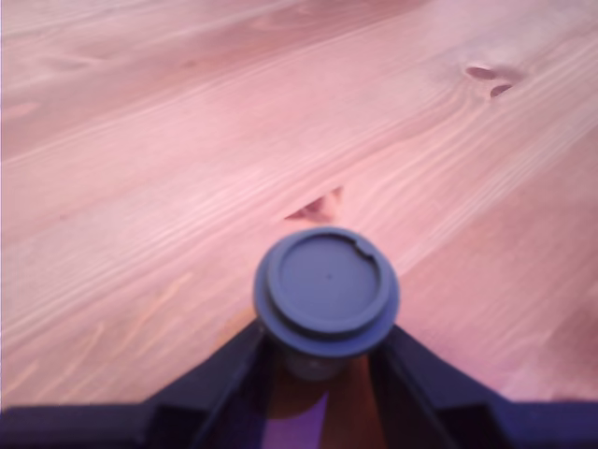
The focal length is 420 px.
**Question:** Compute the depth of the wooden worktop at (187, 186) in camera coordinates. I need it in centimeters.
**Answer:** 17.1cm, roughly.

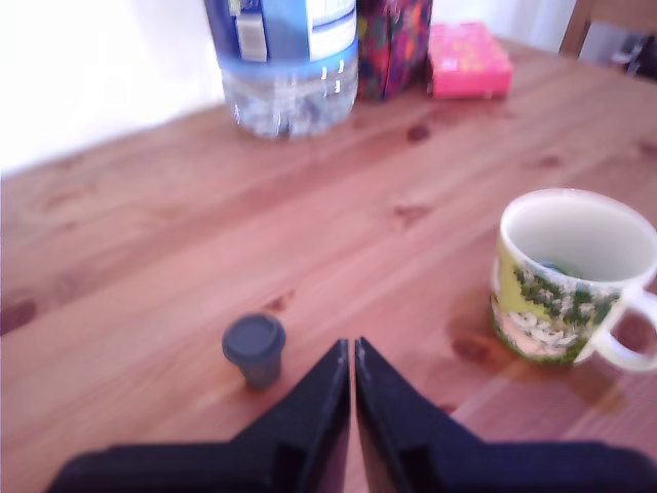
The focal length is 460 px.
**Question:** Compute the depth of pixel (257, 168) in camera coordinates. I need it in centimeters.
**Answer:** 46.8cm, roughly.

